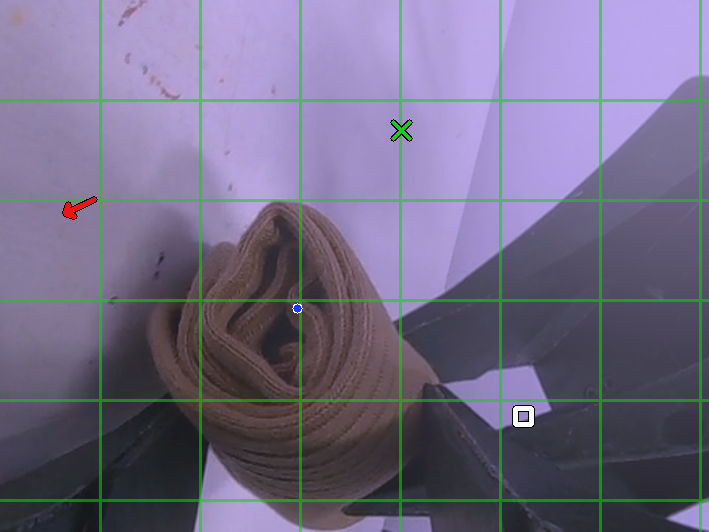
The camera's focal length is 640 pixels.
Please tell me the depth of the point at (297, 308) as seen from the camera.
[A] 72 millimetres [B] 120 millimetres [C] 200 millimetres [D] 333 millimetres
B
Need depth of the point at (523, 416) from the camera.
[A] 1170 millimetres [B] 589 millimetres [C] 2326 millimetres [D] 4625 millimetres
B
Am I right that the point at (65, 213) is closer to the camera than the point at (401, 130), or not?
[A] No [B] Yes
B
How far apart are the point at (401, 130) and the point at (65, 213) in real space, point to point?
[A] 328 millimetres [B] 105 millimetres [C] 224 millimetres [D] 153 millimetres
C
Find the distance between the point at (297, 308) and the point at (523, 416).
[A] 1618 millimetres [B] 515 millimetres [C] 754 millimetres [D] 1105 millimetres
B
